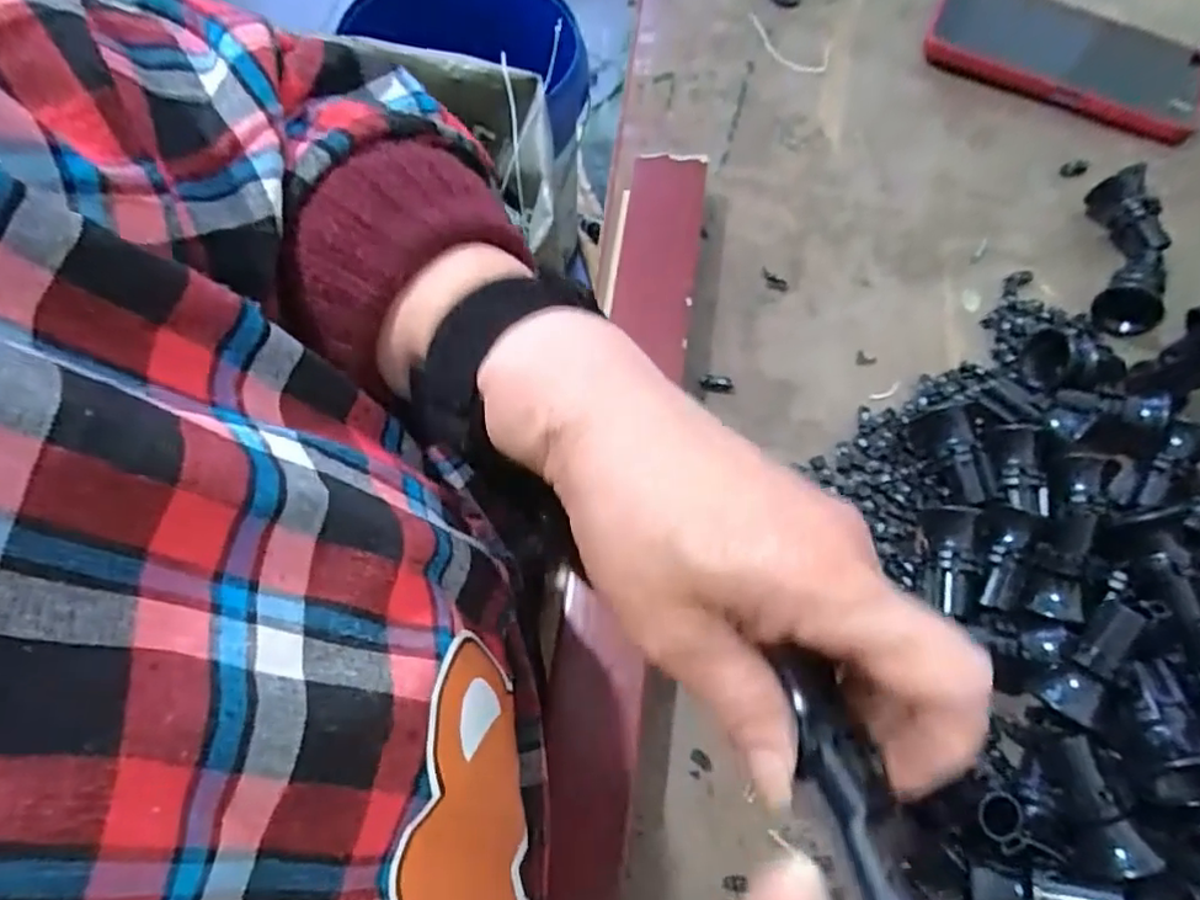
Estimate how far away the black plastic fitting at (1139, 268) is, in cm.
38.3
